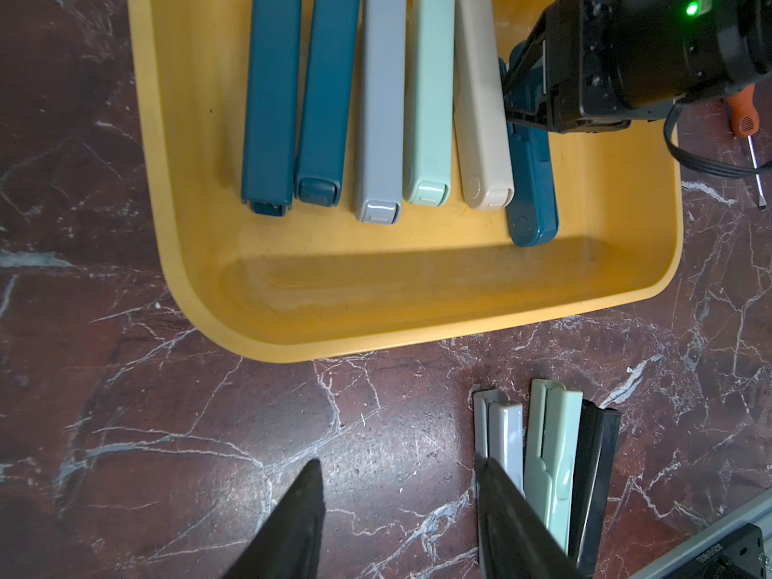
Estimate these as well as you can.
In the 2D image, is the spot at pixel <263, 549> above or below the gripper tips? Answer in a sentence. The spot at pixel <263, 549> appears below the gripper tips in the 2D image.
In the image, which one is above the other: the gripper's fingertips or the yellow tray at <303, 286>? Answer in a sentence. In the image, the yellow tray at <303, 286> is above the gripper's fingertips.
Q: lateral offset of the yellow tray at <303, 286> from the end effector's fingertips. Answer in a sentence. The side-to-side move that centers the gripper on the yellow tray at <303, 286> is 6.5 centimetres to the left.
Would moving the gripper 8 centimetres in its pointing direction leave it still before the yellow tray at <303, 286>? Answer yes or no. yes
